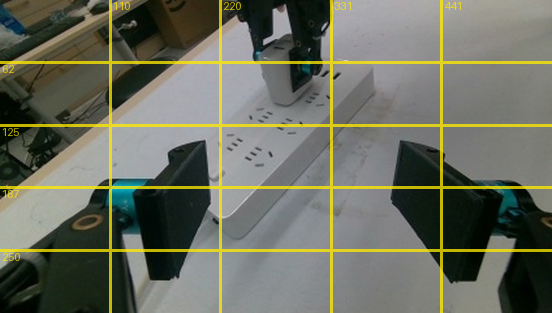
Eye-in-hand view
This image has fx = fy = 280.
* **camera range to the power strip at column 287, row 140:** 0.243 meters.
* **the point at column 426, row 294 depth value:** 0.163 meters.
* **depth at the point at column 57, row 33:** 1.214 meters.
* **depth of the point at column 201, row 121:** 0.352 meters.
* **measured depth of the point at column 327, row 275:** 0.185 meters.
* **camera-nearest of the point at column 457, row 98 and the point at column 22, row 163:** The point at column 457, row 98.
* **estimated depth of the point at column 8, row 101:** 1.924 meters.
